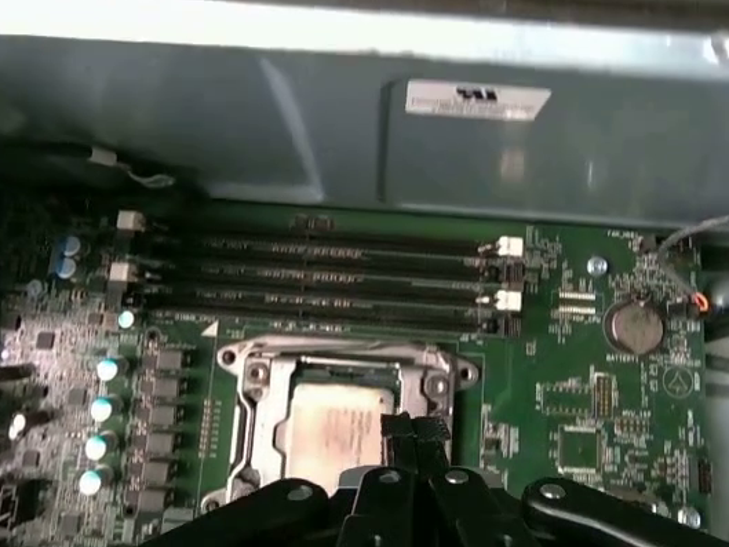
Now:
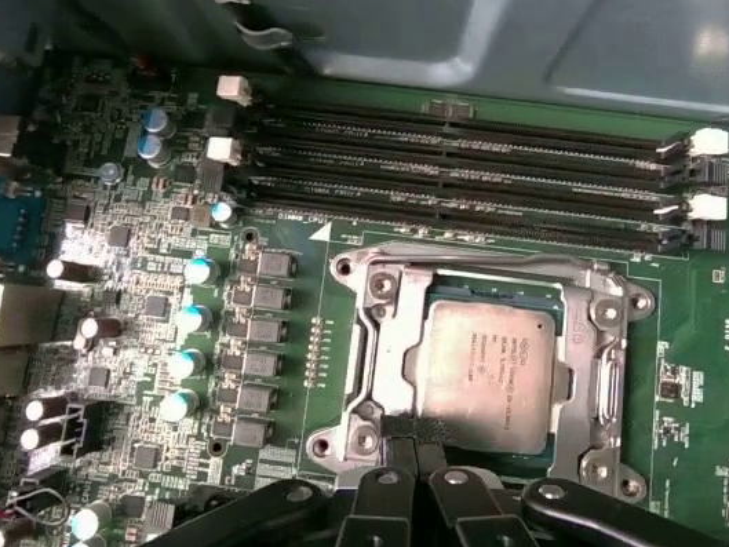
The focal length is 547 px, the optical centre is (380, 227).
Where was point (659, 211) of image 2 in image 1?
[478, 300]
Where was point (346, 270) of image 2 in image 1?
[232, 359]
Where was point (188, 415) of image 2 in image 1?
[104, 486]
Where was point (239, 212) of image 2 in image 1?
[143, 316]
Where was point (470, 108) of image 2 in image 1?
[328, 221]
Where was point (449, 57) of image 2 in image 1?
[304, 181]
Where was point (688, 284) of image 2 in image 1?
[506, 357]
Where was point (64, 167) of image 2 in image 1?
out of view
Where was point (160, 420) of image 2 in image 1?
[82, 492]
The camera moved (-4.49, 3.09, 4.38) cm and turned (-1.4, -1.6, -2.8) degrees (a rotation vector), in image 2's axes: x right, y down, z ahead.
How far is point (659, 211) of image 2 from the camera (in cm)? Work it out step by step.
Same point in image 1: (478, 300)
Lens distortion: small
Corrected for the turn = (478, 300) rotated by (1.4, 1.6, 2.8) degrees = (490, 292)
Parallax in x = 490 - 659 = -169 px
Pixels from centre = 490 - 380 = 110 px
Depth = (focal length × move right - pixels from centre × move ahead) / parallax = (547 × (-4.49) - 110 × 4.38) / (-169) = (-2456.03 - 481.8) / (-169) = -2937.83 / (-169) = 17.4 cm
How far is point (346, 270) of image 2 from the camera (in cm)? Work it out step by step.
Same point in image 1: (232, 359)
Lens distortion: small
Corrected for the turn = (232, 359) rotated by (1.4, 1.6, 2.8) degrees = (243, 337)
Parallax in x = 243 - 346 = -103 px
Pixels from centre = 243 - 380 = -137 px
Depth = (focal length × move right - pixels from centre × move ahead) / parallax = (547 × (-4.49) - (-137) × 4.38) / (-103) = (-2456.03 - (-600.06)) / (-103) = -1855.97 / (-103) = 18.0 cm
